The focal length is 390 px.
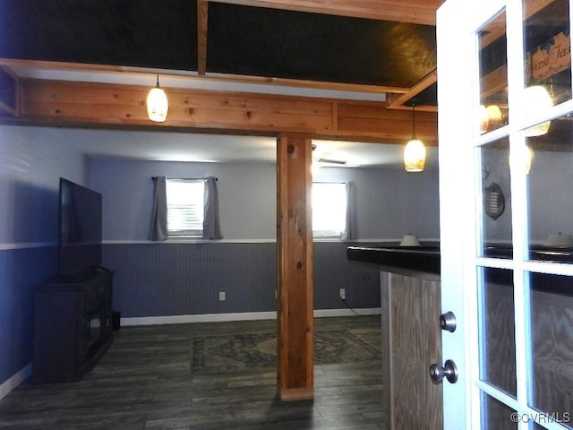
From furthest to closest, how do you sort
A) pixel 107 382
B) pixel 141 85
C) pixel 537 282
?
pixel 107 382 > pixel 141 85 > pixel 537 282

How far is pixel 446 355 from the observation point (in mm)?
1140

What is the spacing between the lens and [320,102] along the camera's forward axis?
10.3 ft

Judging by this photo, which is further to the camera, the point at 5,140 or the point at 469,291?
the point at 5,140

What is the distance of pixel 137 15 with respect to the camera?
5.62 feet

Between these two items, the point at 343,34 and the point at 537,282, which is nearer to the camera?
the point at 537,282

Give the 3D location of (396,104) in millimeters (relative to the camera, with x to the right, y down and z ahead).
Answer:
(830, -837, 2934)

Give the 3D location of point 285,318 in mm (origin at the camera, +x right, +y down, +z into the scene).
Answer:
(-11, 811, 3039)

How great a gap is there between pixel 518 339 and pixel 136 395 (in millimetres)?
2993

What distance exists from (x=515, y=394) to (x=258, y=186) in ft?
17.1

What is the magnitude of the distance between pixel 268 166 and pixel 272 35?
408 cm

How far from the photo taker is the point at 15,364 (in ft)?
10.6

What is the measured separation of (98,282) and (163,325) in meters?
1.60

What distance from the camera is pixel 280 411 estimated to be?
278 cm

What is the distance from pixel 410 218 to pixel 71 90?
5.25 m

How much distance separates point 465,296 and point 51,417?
2.92 metres

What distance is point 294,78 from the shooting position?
242 cm

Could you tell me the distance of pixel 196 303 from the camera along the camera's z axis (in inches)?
221

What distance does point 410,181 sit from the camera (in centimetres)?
646

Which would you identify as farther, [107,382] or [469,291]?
[107,382]

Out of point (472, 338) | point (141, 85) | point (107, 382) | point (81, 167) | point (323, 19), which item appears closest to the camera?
point (472, 338)

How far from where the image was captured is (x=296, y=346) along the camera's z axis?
305cm

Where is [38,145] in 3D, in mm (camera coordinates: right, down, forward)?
(-2363, -662, 3701)
